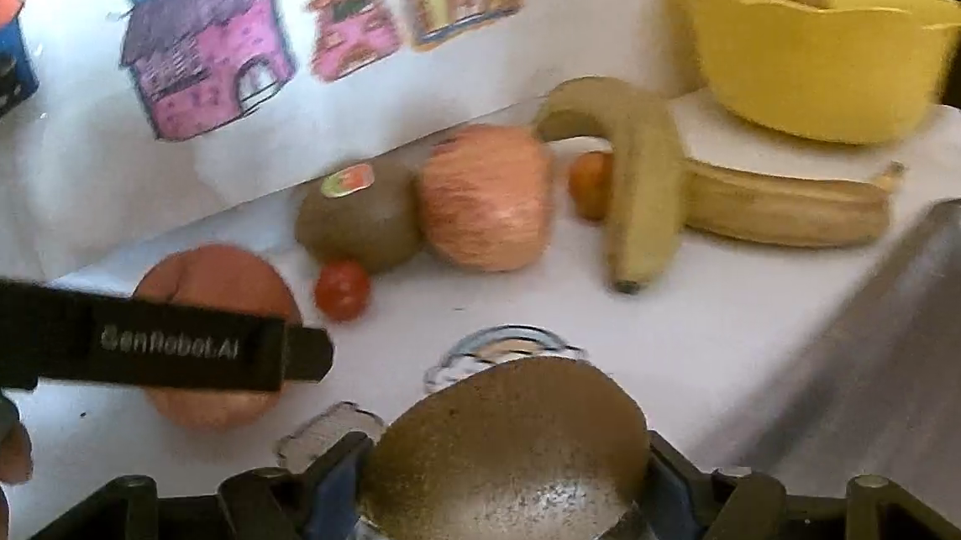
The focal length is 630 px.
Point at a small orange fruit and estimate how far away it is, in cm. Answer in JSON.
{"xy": [593, 186], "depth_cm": 29.2}
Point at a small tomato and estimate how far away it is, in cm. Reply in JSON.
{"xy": [343, 290], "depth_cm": 25.4}
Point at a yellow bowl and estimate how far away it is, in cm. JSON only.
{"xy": [824, 51], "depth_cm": 29.2}
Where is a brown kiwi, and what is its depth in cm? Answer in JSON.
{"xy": [509, 467], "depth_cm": 11.0}
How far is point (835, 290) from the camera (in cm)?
24.2
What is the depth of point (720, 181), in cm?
26.8
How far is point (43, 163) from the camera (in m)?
0.217
